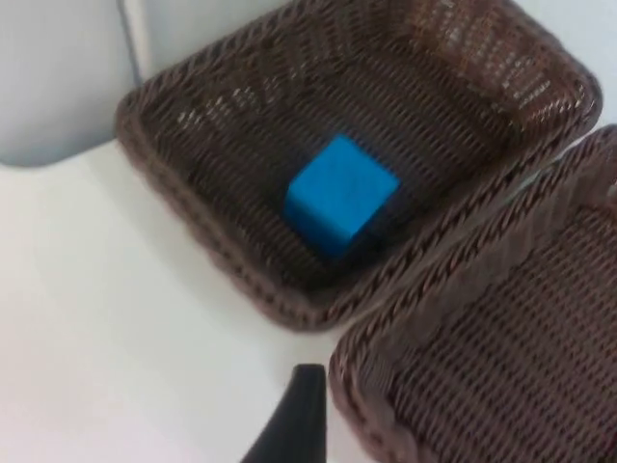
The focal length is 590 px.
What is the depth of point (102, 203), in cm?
40.7
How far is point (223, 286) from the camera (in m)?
0.393
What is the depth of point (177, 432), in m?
0.354
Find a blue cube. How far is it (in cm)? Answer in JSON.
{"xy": [343, 187], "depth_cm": 35.5}
